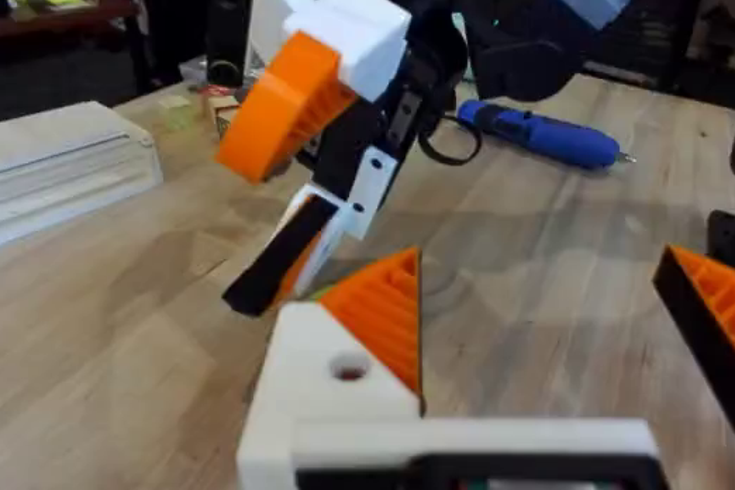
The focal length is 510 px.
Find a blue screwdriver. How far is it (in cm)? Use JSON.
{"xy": [578, 145], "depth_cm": 60.2}
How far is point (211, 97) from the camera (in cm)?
61.4
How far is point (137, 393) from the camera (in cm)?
32.1
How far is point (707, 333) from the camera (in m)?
0.134
